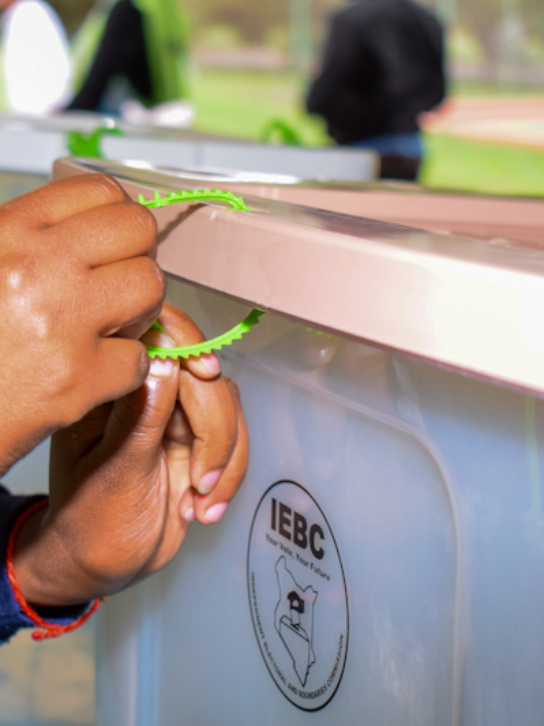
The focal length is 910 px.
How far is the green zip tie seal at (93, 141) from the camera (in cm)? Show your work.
Edge pixels: (66, 134), (122, 134)
Real size: about 4.1 cm
Apparent size = 122 - 66 = 56 px
Depth = focal length * real size / apparent size = 910 * 4.1 / 56 = 66.6 cm
